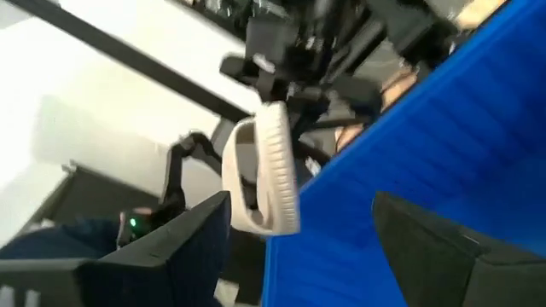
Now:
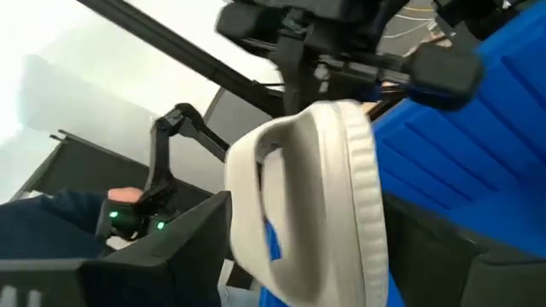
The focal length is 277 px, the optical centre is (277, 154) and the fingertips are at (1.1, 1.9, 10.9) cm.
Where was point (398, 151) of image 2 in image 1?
[371, 164]
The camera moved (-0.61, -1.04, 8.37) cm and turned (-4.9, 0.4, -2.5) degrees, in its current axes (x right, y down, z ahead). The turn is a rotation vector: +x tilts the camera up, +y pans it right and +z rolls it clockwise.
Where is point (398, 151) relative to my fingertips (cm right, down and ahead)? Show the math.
In image 1: (371, 164)
Lens distortion: small
With the camera's turn undone = (371, 164) rotated by (4.9, -0.4, 2.5) degrees = (369, 144)
Shift in x = 369 - 398 = -29 px
Pixels from centre = 369 - 277 = 92 px
Depth = (focal length * move right - pixels from centre * move ahead) / shift = (277 * (-0.61) - 92 * 8.37) / (-29) = (-168.97 - 770.04) / (-29) = -939.01 / (-29) = 32.4 cm
Right of the camera = (x - centre x) * depth / focal length = (398 - 277) * 32.4 / 277 = 14.2 cm
Down from the camera = (y - centre y) * depth / focal length = (151 - 154) * 32.4 / 277 = -0.4 cm
From the fingertips = (right, down, depth) - fingertips = (14.2, -0.4, 32.4) - (1.1, 1.9, 10.9) = (13.1, -2.3, 21.5) cm
Between the fingers? no
